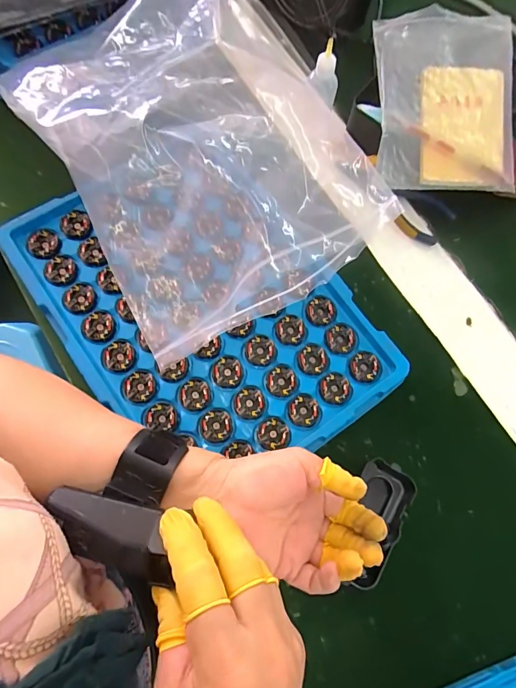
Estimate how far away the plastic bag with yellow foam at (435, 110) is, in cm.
41.9
